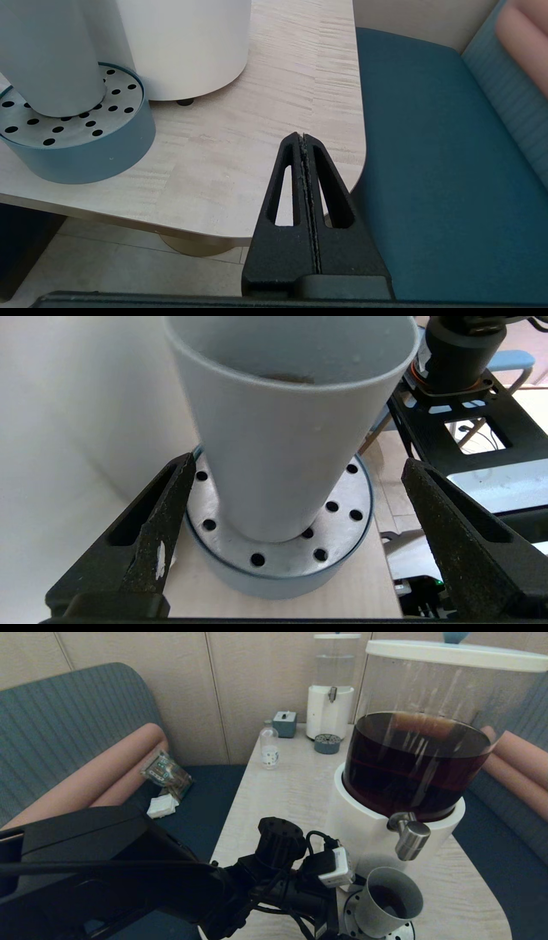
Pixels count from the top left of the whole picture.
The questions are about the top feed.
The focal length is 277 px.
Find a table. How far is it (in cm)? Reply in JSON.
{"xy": [239, 141], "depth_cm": 28.9}
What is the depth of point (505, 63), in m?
0.802
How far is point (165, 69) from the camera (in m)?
0.271
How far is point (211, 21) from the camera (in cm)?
26.5
